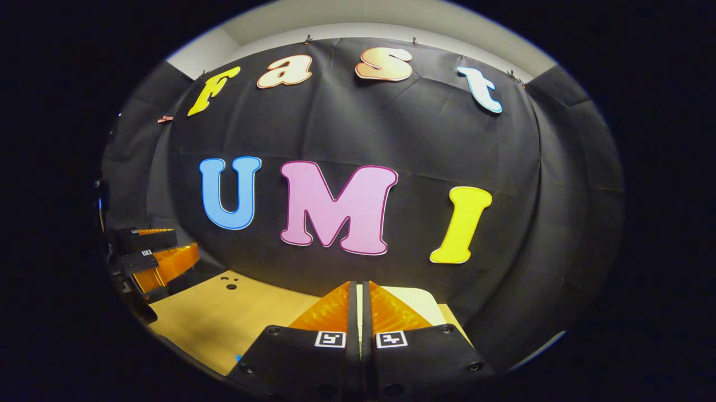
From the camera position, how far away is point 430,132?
460 mm

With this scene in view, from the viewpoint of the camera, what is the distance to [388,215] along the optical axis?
0.518 m

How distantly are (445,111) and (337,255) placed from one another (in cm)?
64.2

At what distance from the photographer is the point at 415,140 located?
0.470 metres

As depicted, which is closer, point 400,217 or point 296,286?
point 400,217

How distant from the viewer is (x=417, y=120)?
1.499 ft

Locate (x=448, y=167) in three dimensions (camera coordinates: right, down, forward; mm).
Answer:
(265, -134, 472)

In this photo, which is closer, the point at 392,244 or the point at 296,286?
the point at 392,244

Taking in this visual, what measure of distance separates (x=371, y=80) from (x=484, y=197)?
56.3 centimetres

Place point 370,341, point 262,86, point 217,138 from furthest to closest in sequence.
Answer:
point 217,138 → point 262,86 → point 370,341

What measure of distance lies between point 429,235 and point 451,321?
44.4 centimetres

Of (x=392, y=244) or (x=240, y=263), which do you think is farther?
(x=240, y=263)

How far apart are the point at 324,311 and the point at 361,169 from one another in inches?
17.61

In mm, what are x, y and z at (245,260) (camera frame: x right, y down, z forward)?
(-502, 266, 639)

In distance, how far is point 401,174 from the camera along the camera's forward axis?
490 mm

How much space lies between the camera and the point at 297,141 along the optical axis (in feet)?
1.608

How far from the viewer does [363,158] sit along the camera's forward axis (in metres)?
0.491

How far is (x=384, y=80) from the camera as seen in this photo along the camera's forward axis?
0.437 metres

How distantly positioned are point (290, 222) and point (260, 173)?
8.19 inches

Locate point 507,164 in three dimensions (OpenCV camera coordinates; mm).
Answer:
(512, -165, 443)

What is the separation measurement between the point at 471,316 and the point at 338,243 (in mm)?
778

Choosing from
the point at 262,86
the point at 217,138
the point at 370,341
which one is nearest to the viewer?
the point at 370,341

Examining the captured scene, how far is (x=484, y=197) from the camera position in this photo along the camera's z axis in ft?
1.536
